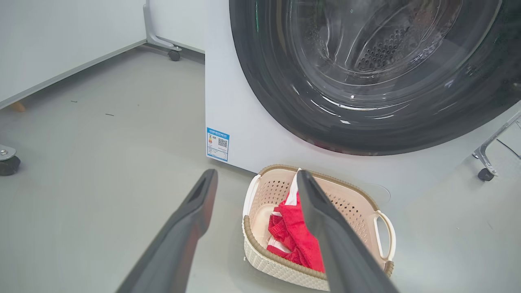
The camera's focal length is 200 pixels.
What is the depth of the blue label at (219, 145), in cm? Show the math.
True span ≈ 6.4 cm
Opposite edges: (206, 144), (228, 146)
Span in pixels = √((228 − 206)² + (146 − 144)²) = 22 px
Distance = focal length × true span ÷ span in pixels = 200 × 6.4 ÷ 22 = 58.2 cm
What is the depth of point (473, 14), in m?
0.247
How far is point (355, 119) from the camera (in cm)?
36.1
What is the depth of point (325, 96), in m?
0.362
